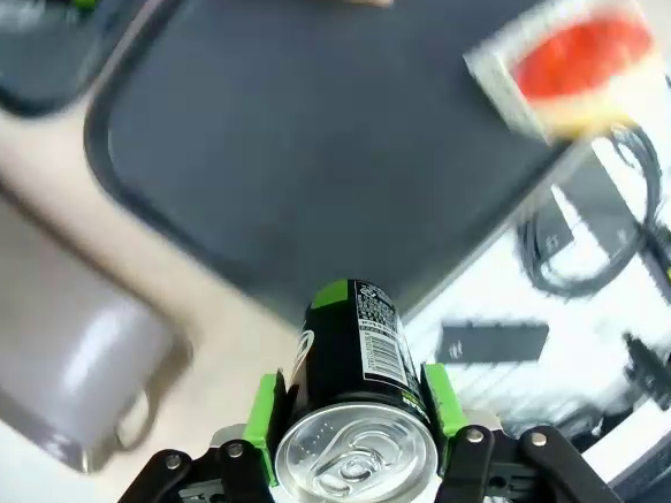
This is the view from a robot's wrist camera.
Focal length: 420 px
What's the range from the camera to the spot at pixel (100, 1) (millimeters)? 205 millimetres.
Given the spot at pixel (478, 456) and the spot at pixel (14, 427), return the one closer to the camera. The spot at pixel (478, 456).
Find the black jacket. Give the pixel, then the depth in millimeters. Black jacket not found.
